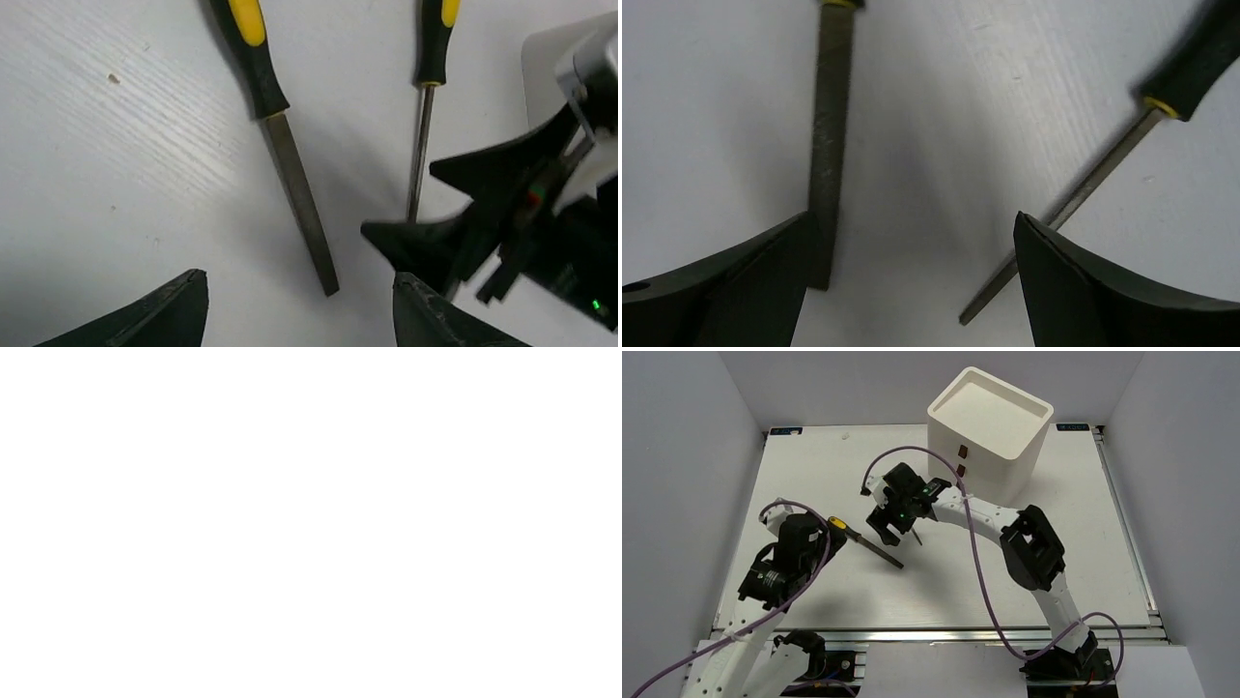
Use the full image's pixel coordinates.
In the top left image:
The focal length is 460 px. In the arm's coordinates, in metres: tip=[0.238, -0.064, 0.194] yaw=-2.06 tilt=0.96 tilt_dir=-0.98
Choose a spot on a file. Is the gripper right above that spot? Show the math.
File: pixel (287, 163)
Going straight down, the gripper lands at: (156, 238)
Offset right in the picture ≈ 0.091 m
Offset up in the picture ≈ 0.052 m
Picture right, in the arm's axes = (cos(yaw), sin(yaw)) = (cos(-2.06), sin(-2.06)) = (-0.470, -0.883)
Picture up, in the arm's axes = (-sin(yaw), cos(yaw)) = (0.883, -0.470)
Move = offset right · picture right + offset up · picture up = 0.091 · (-0.470, -0.883) + 0.052 · (0.883, -0.470) = (0.003, -0.105) m
Goal = tip + move = (0.238, -0.064) + (0.003, -0.105) = (0.241, -0.169) m
Distance to move = √(0.003² + (-0.105)²) = 0.105 m
Lined up (within 0.02 m)? 0.105 ≥ 0.02, so no
